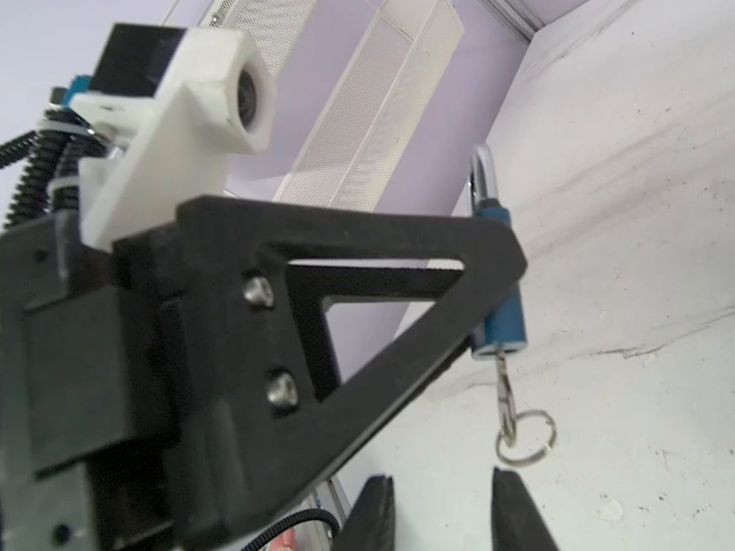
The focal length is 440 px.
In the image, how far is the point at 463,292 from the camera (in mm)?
104

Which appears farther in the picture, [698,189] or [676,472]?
[698,189]

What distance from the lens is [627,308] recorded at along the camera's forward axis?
0.310 meters

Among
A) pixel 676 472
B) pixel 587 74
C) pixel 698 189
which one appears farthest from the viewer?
pixel 587 74

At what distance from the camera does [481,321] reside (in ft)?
0.342

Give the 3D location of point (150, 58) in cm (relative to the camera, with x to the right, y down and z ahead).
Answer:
(-6.6, -6.4, 14.6)

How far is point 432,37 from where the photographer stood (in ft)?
1.677

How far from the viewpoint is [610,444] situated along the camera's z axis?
0.281m

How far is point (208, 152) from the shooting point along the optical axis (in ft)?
0.507

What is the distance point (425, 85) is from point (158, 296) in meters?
0.498

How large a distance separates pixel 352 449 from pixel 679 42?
18.77 inches

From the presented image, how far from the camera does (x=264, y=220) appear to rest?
0.106 metres

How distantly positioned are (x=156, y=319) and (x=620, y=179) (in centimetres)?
39.6

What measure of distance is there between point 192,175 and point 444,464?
1.209 ft

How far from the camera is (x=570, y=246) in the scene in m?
0.394

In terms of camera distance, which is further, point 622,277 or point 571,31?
point 571,31

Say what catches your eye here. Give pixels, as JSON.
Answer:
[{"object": "key", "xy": [504, 390]}]

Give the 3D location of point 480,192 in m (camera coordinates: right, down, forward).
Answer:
(0.033, -0.023, 0.123)
